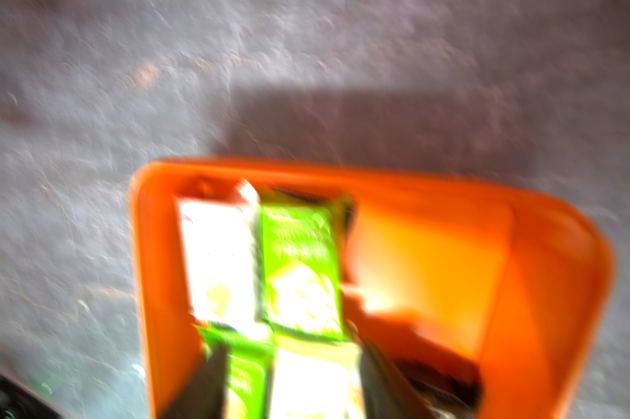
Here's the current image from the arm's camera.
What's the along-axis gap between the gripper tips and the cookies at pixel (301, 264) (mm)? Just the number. 50
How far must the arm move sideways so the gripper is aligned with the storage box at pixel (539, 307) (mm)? right 100
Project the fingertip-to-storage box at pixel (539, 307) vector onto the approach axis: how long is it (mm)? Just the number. 13
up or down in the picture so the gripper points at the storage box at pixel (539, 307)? up
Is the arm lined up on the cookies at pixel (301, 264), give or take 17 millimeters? Yes
